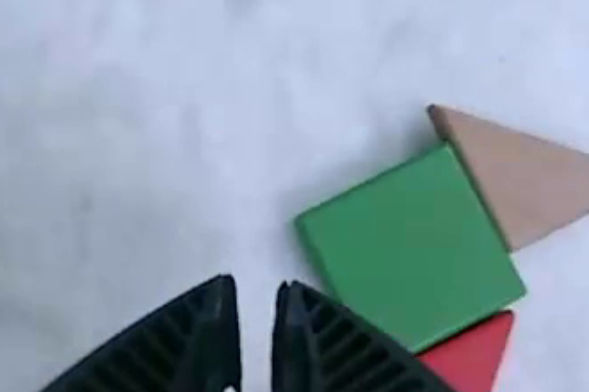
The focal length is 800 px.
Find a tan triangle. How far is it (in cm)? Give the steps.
Position in the image: (540, 179)
Endpoints: (508, 247), (542, 138)
Apparent size = sqrt((542 - 508)^2 + (247 - 138)^2) = 114 px
True size ≈ 2.4 cm
Depth = focal length * true size / apparent size = 800 * 2.4 / 114 = 16.8 cm
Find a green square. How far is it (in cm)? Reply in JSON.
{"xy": [410, 250], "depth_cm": 15.9}
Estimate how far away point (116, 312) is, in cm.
16.0
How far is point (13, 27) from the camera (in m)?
0.166
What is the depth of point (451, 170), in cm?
16.1
